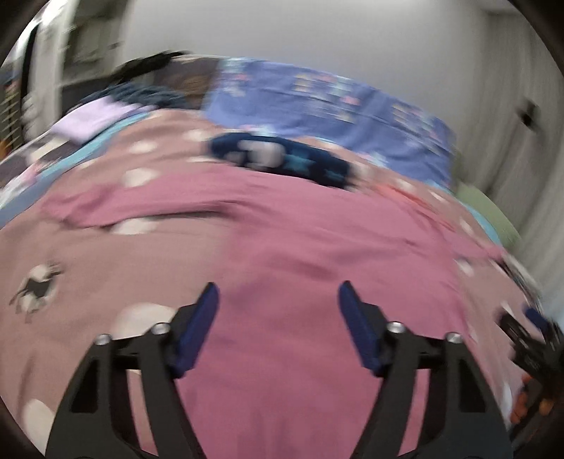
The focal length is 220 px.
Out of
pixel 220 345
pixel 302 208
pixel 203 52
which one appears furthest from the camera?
pixel 203 52

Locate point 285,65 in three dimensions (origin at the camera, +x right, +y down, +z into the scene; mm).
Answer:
(37, -921, 960)

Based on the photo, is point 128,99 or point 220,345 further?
point 128,99

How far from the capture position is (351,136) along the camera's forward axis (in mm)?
1015

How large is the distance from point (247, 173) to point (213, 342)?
34.1 cm

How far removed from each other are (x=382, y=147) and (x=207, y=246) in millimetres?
1123

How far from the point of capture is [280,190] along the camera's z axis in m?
0.379

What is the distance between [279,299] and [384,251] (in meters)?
0.188

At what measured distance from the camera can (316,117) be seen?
100.3cm

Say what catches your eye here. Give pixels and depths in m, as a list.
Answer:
- pink shirt (282, 247): 0.255 m
- navy star blanket (282, 159): 0.492 m

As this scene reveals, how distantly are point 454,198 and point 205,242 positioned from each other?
3.429 feet

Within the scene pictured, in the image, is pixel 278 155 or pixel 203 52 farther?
pixel 203 52

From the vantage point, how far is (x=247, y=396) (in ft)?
0.400

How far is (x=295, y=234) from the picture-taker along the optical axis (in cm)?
28.3

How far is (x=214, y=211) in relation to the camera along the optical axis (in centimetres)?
29.1

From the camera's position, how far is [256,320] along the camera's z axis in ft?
0.584

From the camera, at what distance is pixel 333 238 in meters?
0.294

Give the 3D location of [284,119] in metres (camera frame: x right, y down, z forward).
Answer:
(0.030, -0.556, 1.007)
